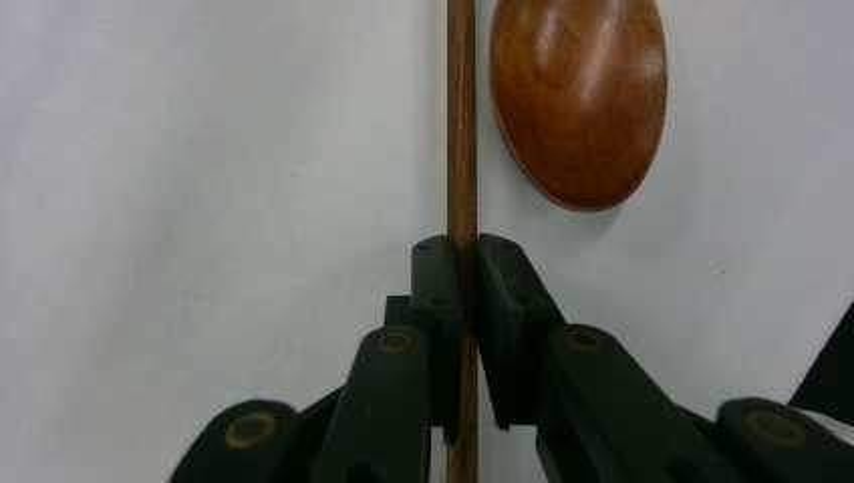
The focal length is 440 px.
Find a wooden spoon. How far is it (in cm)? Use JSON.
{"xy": [579, 103], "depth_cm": 10.8}
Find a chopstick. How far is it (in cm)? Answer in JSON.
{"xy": [460, 121], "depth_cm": 9.5}
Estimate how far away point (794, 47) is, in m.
0.114
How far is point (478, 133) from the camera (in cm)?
11.5
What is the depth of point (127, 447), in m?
0.119
